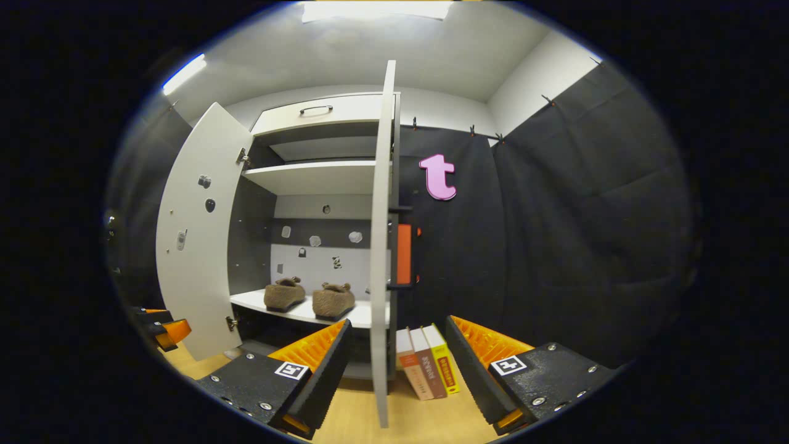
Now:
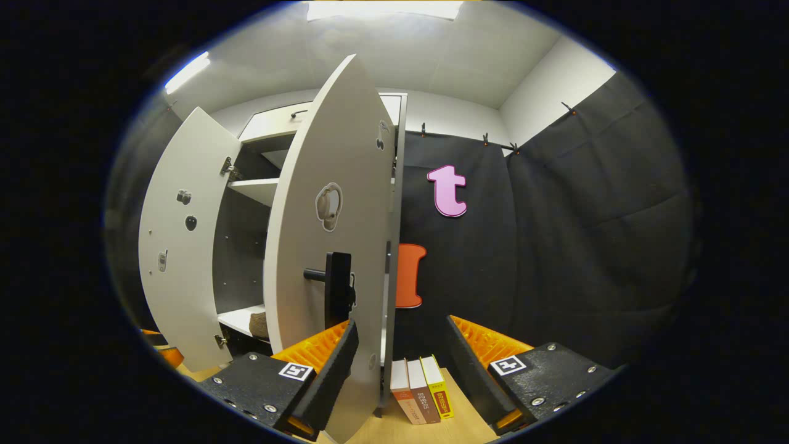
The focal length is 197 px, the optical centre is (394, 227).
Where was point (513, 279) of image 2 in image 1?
[503, 256]
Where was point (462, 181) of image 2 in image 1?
[451, 168]
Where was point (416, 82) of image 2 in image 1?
[408, 79]
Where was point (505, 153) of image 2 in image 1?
[491, 142]
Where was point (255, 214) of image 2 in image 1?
[263, 201]
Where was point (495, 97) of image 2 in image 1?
[483, 92]
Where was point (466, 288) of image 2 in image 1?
[459, 264]
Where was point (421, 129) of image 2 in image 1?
[413, 123]
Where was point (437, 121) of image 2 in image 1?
[427, 115]
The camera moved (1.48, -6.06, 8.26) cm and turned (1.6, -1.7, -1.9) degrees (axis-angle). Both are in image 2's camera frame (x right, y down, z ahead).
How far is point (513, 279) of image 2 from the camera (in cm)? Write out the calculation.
Match in image 1: (503, 256)
Lens distortion: too large to triangulate
Depth by eye ≈ 69.5 cm
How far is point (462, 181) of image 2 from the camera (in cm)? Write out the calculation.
Match in image 1: (451, 168)
Lens distortion: too large to triangulate
Depth by eye ≈ 82.6 cm
